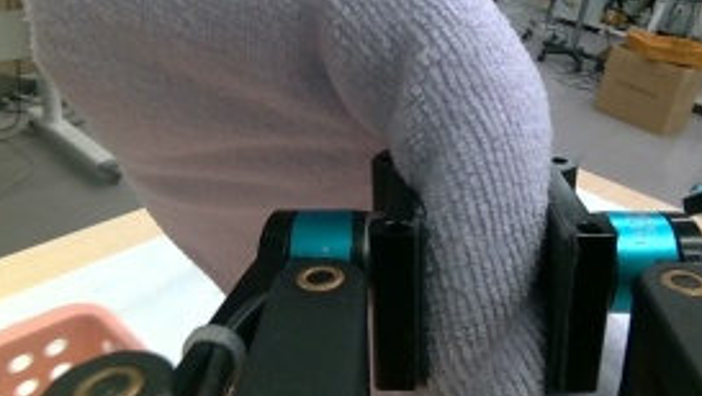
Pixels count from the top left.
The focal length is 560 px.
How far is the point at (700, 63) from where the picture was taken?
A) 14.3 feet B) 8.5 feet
B) 8.5 feet
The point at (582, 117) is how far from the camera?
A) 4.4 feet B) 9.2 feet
B) 9.2 feet
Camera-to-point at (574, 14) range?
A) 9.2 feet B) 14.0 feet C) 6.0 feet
B) 14.0 feet
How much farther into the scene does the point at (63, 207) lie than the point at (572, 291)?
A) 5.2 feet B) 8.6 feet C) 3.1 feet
A) 5.2 feet
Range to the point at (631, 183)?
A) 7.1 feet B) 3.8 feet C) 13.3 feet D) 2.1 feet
A) 7.1 feet
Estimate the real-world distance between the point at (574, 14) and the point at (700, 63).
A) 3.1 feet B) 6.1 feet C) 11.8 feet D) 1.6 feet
B) 6.1 feet
